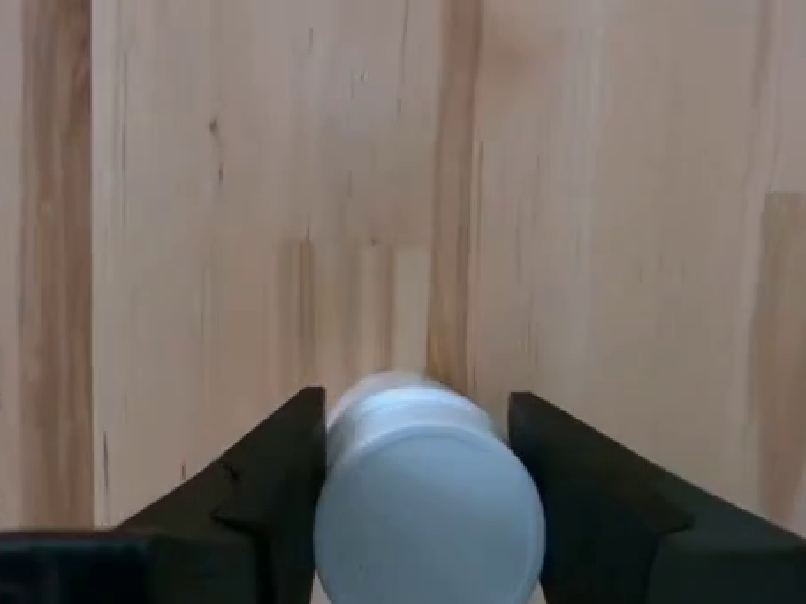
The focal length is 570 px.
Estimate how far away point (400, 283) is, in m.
0.171
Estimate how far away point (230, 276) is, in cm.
16.6
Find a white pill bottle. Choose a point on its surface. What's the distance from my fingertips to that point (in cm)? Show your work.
Where the fingertips would meet: pixel (426, 423), depth ≈ 11.0 cm
White pill bottle: pixel (430, 523), depth ≈ 8.4 cm
Ahead = object depth - fingertip depth = 8.4 - 11.0 = -2.6 cm
Right of the fingertips ≈ -0.2 cm
Down from the fingertips ≈ 1.1 cm
Straight-line distance = √(ahead² + right² + down²) = √((-2.6)² + (-0.2)² + 1.1²) = 2.8 cm
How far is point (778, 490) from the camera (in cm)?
18.7
